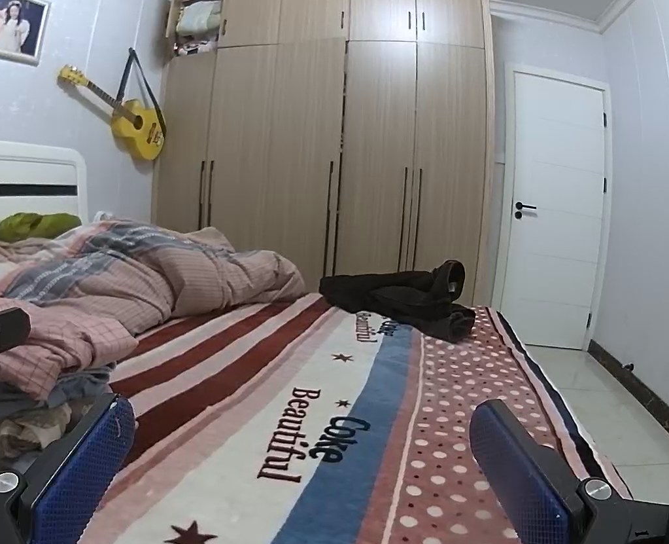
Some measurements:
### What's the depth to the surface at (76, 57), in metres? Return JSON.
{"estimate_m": 1.6}

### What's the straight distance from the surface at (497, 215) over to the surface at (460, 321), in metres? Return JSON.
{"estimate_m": 1.9}

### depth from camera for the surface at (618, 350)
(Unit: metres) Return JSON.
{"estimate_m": 2.2}

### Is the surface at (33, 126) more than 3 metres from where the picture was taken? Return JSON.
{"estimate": false}

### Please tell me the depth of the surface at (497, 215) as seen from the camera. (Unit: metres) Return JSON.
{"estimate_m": 2.7}

